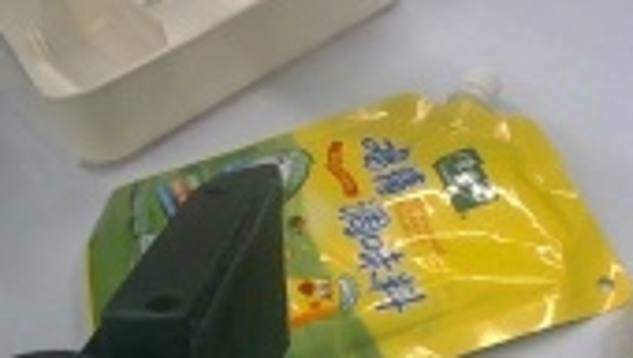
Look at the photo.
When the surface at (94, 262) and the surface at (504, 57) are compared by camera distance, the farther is the surface at (504, 57).
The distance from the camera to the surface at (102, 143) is 40 cm.
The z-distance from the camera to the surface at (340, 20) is 45 cm.
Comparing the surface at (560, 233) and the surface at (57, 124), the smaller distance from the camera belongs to the surface at (560, 233).
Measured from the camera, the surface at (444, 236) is 32 cm away.
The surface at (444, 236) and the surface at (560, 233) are 5 cm apart.
